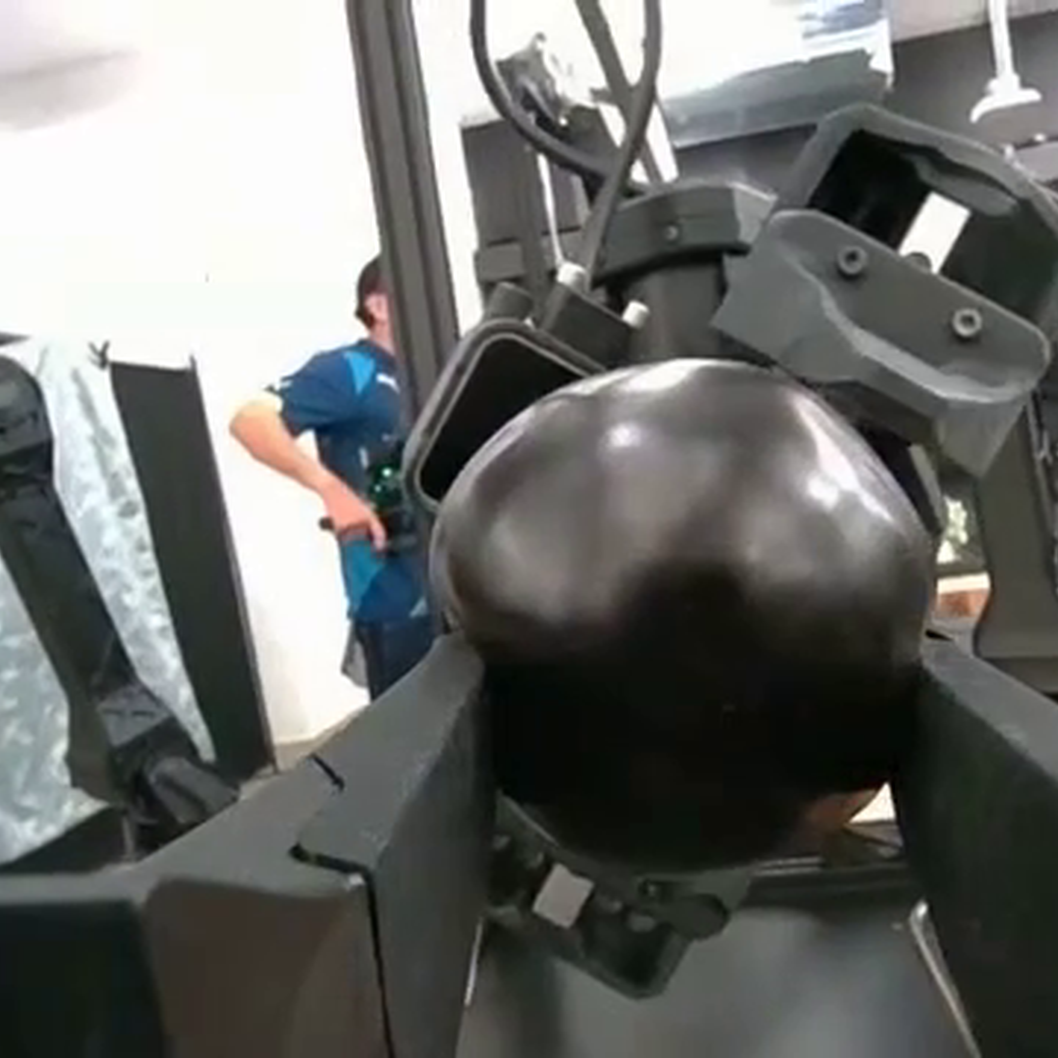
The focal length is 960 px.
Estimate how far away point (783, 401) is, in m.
0.094
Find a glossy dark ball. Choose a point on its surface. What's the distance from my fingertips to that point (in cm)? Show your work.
Where the fingertips would meet: at (713, 687), depth ≈ 10.9 cm
Glossy dark ball: at (674, 603), depth ≈ 8.6 cm
Ahead = object depth - fingertip depth = 8.6 - 10.9 = -2.3 cm
Right of the fingertips ≈ -0.6 cm
Down from the fingertips ≈ -1.1 cm
Distance = √(ahead² + right² + down²) = √((-2.3)² + (-0.6)² + (-1.1)²) = 2.6 cm
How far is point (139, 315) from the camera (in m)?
3.339
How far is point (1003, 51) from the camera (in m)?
3.509
